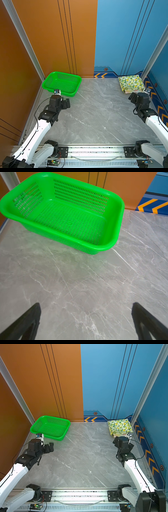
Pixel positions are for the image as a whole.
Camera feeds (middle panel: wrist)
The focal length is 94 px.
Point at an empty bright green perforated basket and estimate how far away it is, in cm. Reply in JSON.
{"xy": [119, 219], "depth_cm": 30.3}
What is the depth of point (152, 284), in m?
0.320
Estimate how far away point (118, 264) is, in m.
0.342
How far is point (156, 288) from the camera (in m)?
0.313
